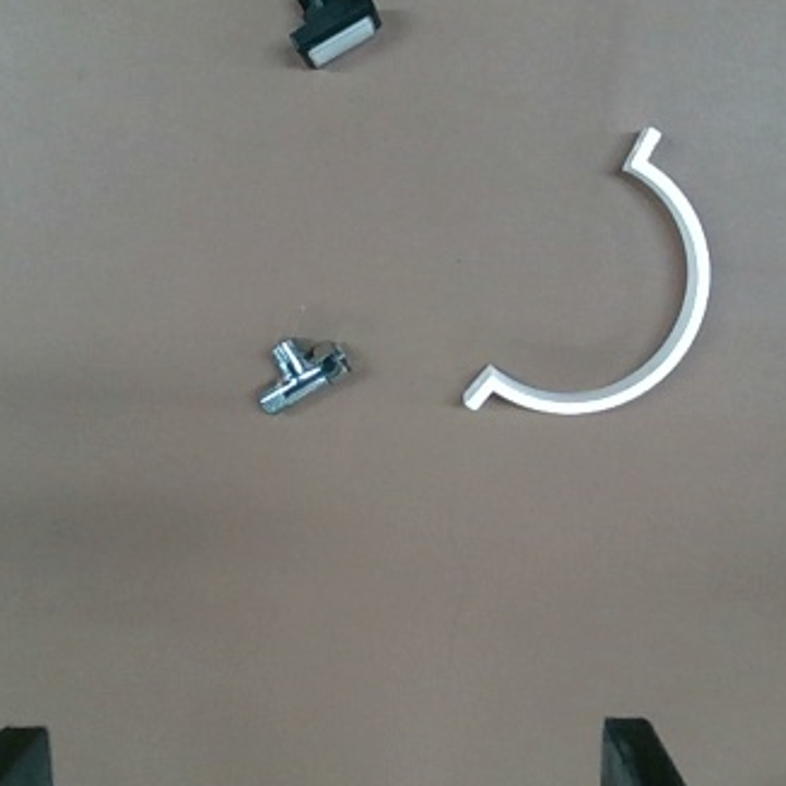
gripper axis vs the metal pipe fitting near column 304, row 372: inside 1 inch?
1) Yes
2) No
2
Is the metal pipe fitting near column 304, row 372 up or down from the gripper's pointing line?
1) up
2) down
1
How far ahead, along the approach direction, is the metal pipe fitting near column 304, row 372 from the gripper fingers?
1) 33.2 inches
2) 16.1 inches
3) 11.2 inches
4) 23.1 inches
2
